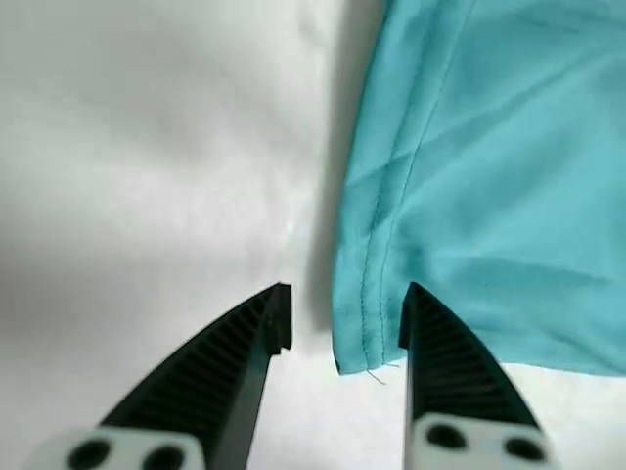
Distance of the point at (409, 203) from the lens?
154 mm

What's the depth to the point at (370, 428)?
221 mm

The point at (74, 93) and the point at (409, 203): distance?
113 mm

What's the camera's distance to the point at (74, 93)?
136 mm

I want to know how far the point at (437, 160) is from the camera.
148 mm

What's the range from the camera to the point at (74, 206)?
156 mm

Depth reading at the point at (288, 107)?
140 mm

Report the depth value at the point at (89, 129).
142 mm

